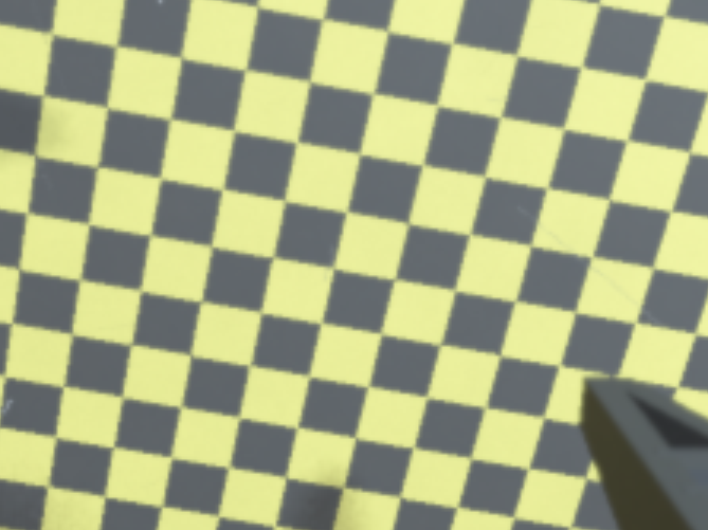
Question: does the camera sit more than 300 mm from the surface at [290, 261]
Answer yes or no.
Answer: No.

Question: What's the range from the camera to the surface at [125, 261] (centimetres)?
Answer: 18.7 cm.

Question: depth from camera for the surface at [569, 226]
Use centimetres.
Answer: 18.8 cm.

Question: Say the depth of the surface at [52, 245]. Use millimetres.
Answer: 185 mm.

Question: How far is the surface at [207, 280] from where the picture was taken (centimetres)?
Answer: 18.9 cm.

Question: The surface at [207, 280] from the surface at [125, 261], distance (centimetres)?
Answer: 1.3 cm.

